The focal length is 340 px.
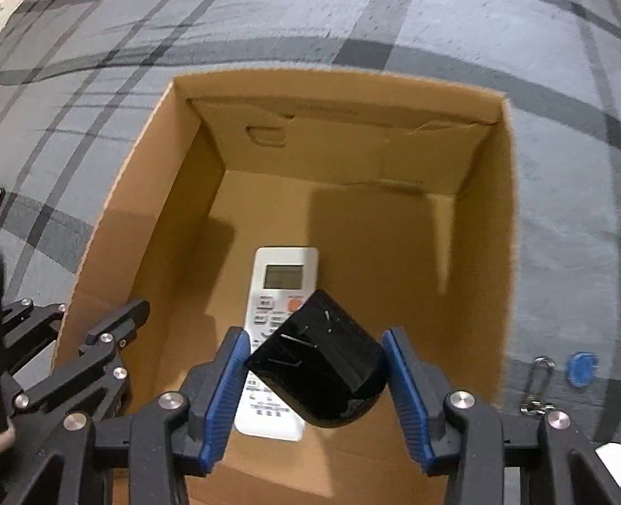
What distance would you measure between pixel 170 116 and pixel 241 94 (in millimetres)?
52

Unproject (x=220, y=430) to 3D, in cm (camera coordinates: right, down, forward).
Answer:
(-2.4, 4.8, 8.0)

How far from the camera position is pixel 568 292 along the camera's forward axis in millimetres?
215

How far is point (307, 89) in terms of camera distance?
0.189 meters

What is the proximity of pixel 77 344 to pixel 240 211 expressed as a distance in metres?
0.172

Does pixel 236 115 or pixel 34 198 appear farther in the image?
pixel 34 198

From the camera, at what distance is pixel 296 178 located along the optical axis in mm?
286

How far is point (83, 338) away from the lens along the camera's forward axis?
16.2cm

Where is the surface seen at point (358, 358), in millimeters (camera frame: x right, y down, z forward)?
(17, 37, 113)

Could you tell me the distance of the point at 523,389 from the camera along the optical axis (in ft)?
0.649

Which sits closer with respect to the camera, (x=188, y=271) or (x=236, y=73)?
(x=236, y=73)

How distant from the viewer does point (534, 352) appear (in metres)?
0.205

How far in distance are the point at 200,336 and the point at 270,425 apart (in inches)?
3.64

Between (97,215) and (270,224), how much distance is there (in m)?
0.200

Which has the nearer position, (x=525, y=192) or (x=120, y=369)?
(x=120, y=369)

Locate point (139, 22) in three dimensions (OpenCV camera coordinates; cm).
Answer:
(-31.7, -41.8, 45.8)

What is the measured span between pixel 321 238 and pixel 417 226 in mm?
75

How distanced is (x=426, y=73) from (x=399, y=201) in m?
0.160

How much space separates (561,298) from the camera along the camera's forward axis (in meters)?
0.214

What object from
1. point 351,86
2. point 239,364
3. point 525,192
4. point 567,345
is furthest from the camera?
point 525,192

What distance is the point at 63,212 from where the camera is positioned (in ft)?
1.055

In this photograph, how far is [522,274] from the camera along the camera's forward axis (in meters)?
0.227

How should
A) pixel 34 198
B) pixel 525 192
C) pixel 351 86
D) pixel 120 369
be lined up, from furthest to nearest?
pixel 34 198
pixel 525 192
pixel 351 86
pixel 120 369
